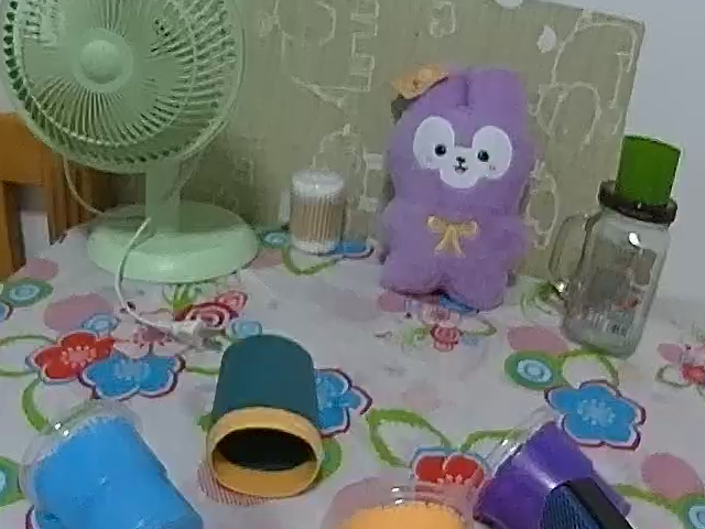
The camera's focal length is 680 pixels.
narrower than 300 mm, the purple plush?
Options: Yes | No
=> Yes
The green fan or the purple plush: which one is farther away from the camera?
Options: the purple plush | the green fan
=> the purple plush
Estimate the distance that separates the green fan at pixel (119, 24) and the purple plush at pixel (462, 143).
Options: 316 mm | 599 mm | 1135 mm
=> 316 mm
